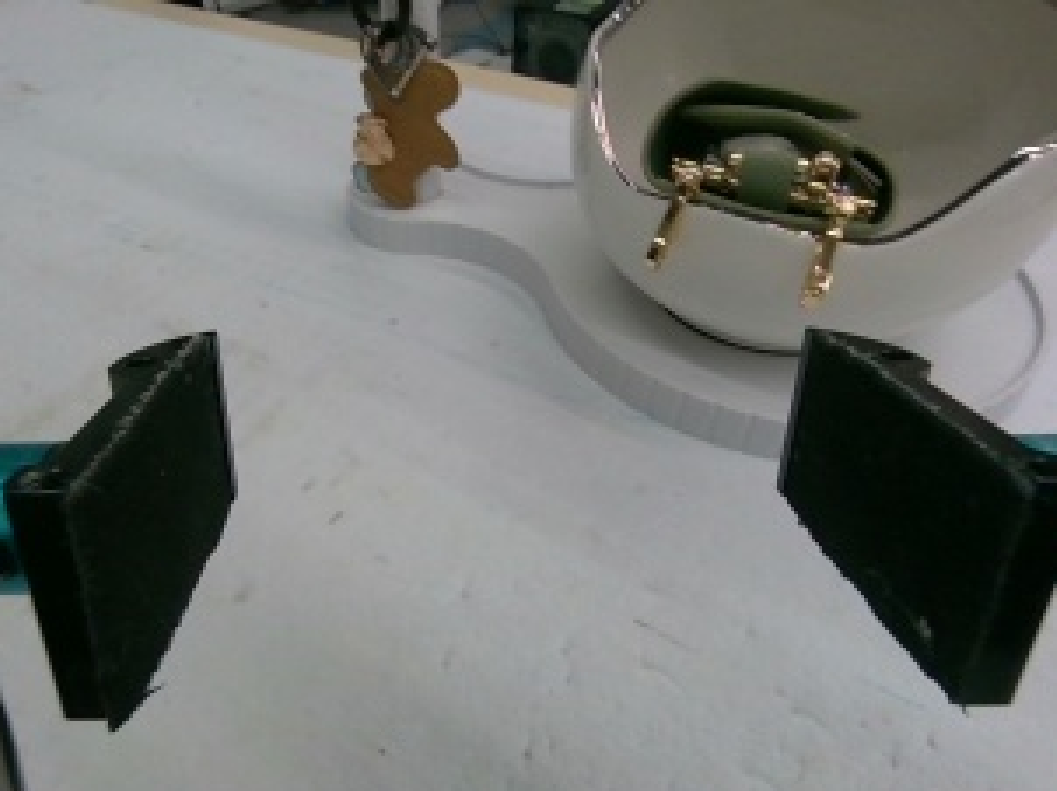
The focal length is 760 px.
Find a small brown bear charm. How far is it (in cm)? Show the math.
Position in the image: (418, 148)
Edges: (407, 82), (407, 204)
Span in pixels = 204 - 82 = 122 px
Actual span: about 4.6 cm
Distance = focal length * actual span / span in pixels = 760 * 4.6 / 122 = 28.7 cm
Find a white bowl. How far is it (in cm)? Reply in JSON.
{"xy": [971, 78], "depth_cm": 23.6}
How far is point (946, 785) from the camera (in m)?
0.152
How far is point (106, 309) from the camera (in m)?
0.278
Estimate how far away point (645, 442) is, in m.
0.224
